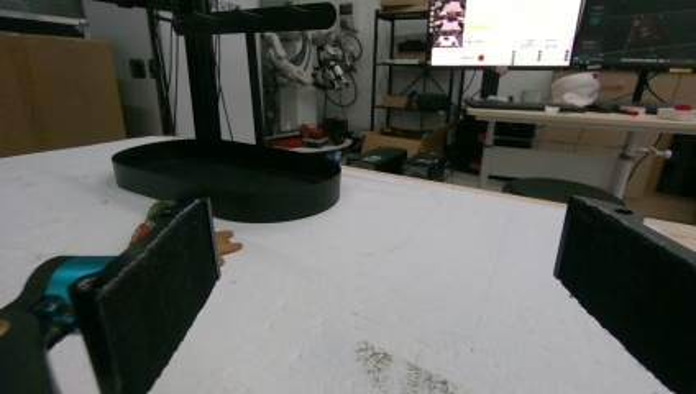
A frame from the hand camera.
Q: Give me the depth of the spot at pixel column 380, row 166. Answer in a sentence.
A: It's about 1.77 metres away.
Q: Find the depth of the mat at column 394, row 370. Answer in a sentence.
A: That's 0.17 metres.
Q: Which lies at the greater depth: the spot at pixel column 652, row 265 or the spot at pixel column 471, row 127? Answer in a sentence.
A: The spot at pixel column 471, row 127 is the more distant one.
